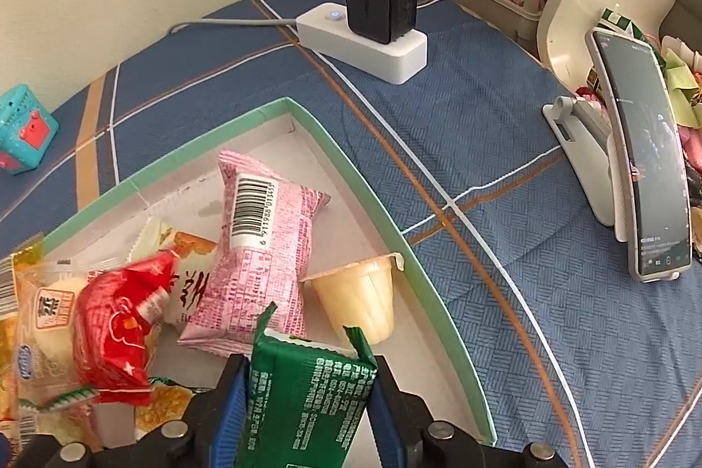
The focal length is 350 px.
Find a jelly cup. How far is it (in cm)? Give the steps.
Location: (361, 295)
Opposite edges: (351, 262), (375, 344)
Size in pixels = sqrt((375 - 351)^2 + (344 - 262)^2) = 85 px
Physical size: about 3.8 cm
Distance = focal length * physical size / size in pixels = 350 * 3.8 / 85 = 15.6 cm
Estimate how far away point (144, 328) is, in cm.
14.5
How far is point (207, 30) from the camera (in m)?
0.329
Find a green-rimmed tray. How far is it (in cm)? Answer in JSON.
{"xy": [437, 307], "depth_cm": 14.7}
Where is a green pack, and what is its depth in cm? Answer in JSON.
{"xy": [307, 418], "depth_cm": 10.9}
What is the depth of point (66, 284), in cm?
17.8
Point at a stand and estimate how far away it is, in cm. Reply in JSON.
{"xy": [587, 164], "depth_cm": 17.9}
